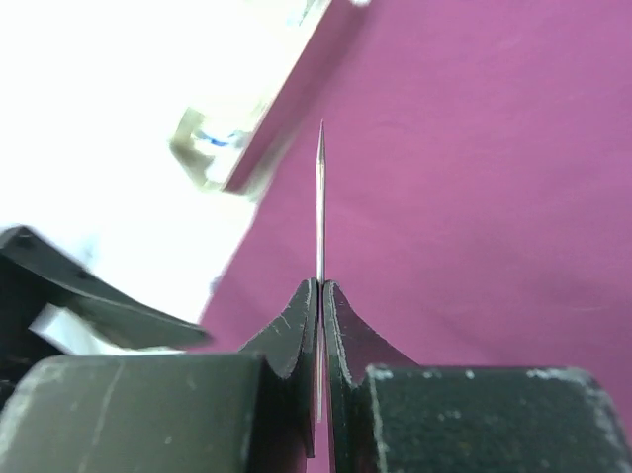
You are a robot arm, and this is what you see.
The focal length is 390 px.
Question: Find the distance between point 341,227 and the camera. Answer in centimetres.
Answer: 30.6 cm

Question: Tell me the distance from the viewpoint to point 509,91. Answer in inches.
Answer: 9.5 in

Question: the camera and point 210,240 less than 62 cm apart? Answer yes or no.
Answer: Yes

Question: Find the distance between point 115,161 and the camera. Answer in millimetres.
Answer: 639 mm

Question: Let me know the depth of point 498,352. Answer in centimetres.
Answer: 21.3 cm

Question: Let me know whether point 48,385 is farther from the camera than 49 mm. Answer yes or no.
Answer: No

